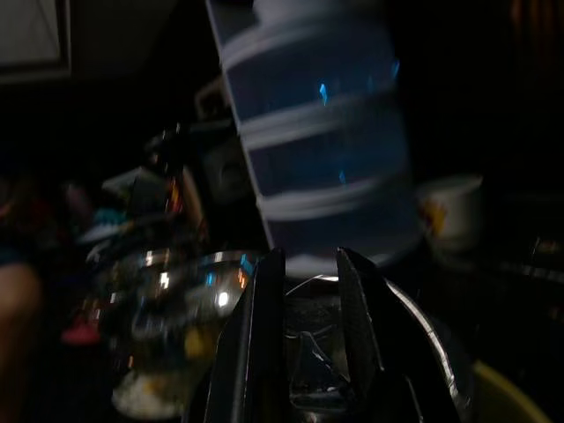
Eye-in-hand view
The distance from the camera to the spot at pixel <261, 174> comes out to 20.1 inches.
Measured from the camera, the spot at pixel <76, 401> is 13.8 inches away.
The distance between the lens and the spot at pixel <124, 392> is 13.4 inches.
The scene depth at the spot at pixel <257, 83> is 19.1 inches.
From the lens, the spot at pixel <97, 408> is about 13.1 inches away.
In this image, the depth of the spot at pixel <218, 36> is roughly 19.5 inches.
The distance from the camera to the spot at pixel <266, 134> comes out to 18.5 inches.
